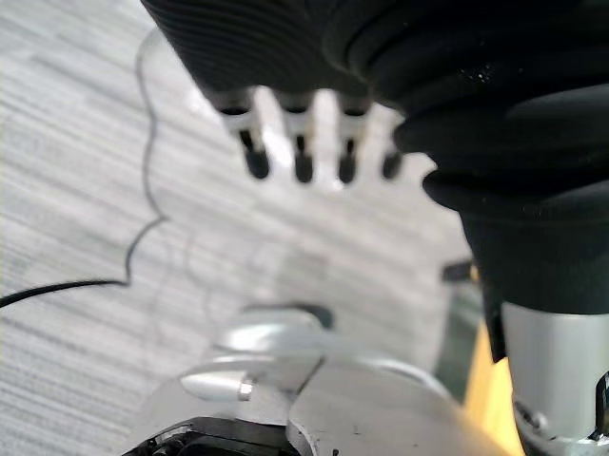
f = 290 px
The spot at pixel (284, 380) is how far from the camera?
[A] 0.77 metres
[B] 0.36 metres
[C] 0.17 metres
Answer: C
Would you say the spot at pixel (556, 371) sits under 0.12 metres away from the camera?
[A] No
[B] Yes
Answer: B
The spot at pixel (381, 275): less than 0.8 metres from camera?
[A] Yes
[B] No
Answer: A
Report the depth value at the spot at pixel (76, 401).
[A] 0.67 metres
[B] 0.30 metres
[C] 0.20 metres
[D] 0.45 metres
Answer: D
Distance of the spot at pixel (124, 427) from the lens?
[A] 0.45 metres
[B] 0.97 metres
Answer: A
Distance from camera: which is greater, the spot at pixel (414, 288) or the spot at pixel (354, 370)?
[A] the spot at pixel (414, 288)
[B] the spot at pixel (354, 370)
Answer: A
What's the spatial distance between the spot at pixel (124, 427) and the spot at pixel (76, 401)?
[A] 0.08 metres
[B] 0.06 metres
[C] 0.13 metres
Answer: A
